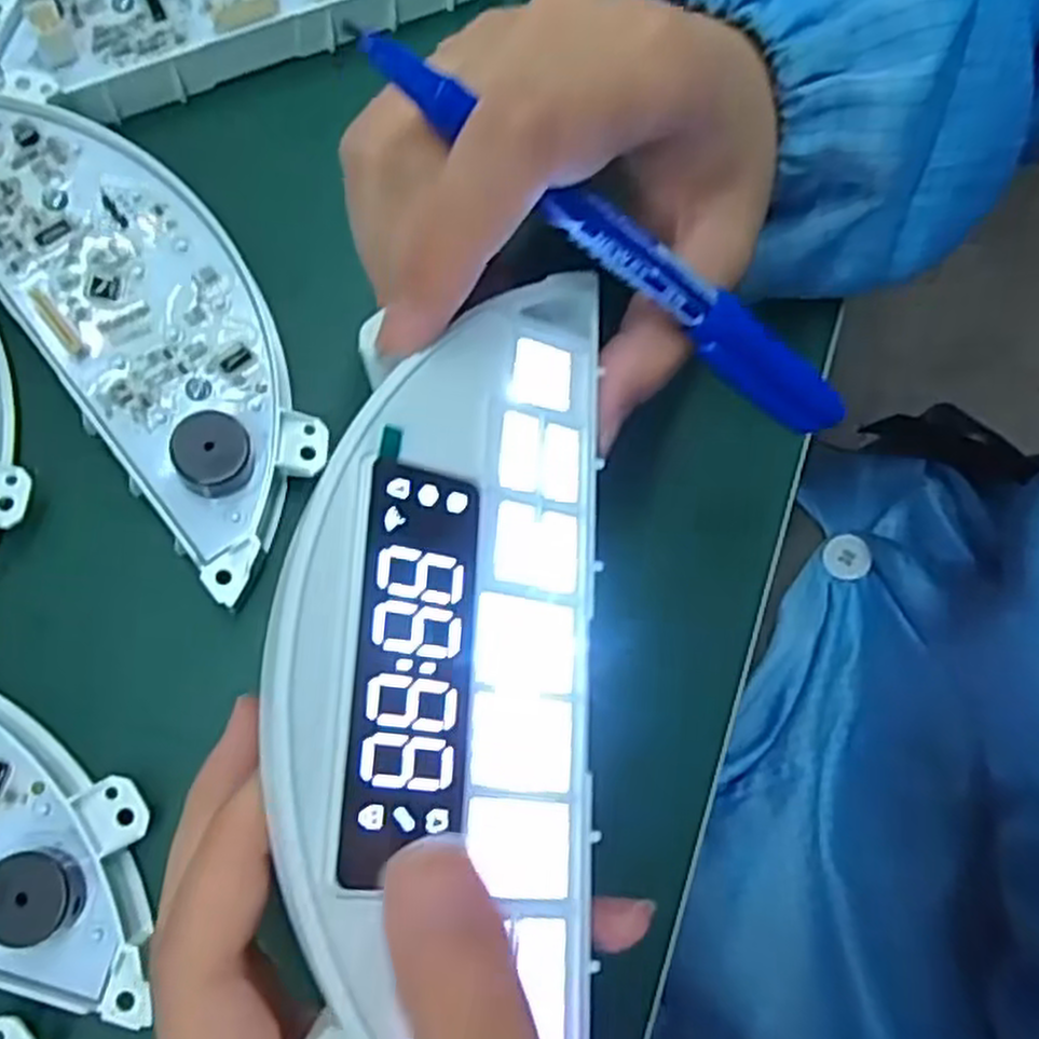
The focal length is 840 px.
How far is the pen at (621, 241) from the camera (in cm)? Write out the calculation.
Opposite edges: (370, 31), (831, 427)
Real size across the view ≈ 12.7 cm
Apparent size = √((831 − 370)² + (427 − 31)²) = 608 px
Depth = focal length × real size / apparent size = 840 × 12.7 / 608 = 17.5 cm
